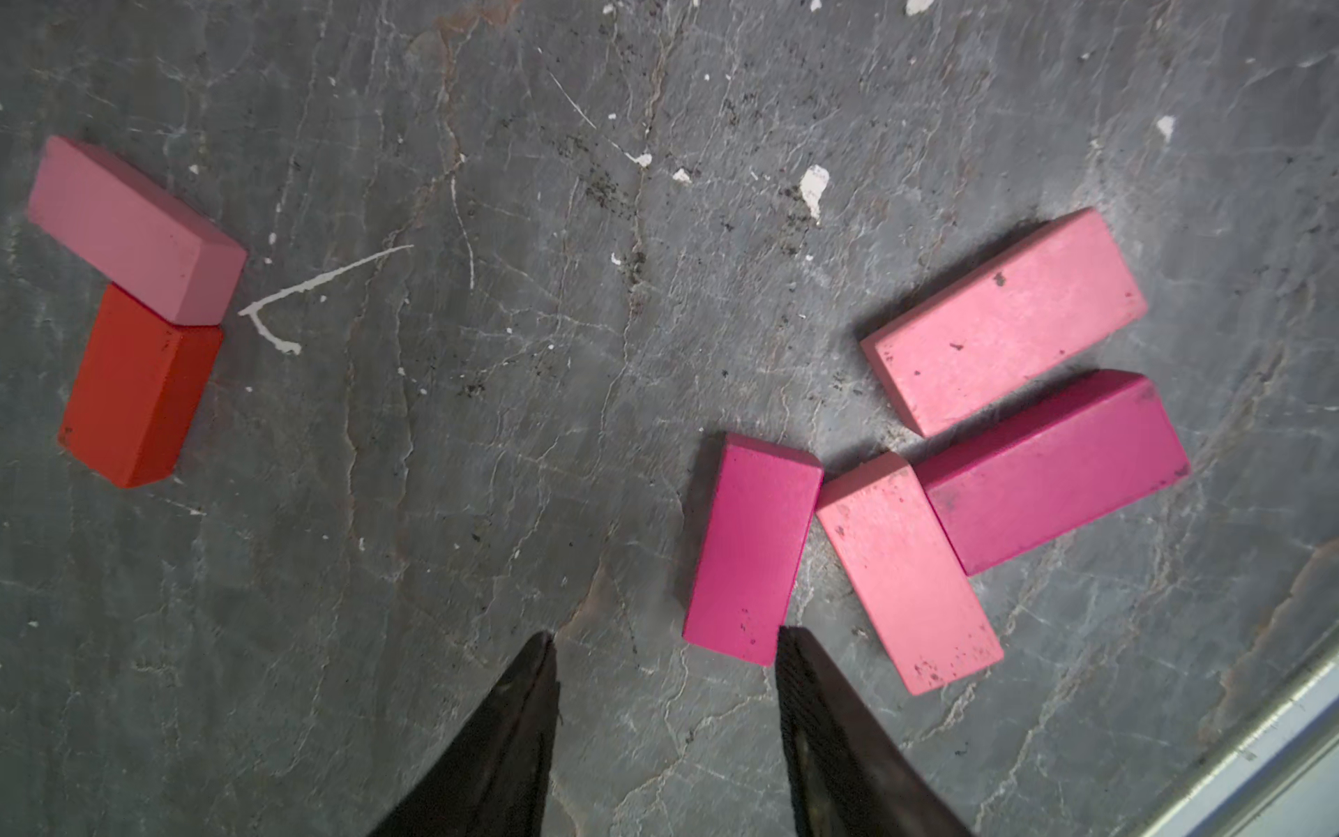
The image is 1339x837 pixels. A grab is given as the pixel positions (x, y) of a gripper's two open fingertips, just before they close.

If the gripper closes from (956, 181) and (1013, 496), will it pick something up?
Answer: No

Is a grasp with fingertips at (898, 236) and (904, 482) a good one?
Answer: No

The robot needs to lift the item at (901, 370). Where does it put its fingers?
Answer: [[831, 392], [1152, 260]]

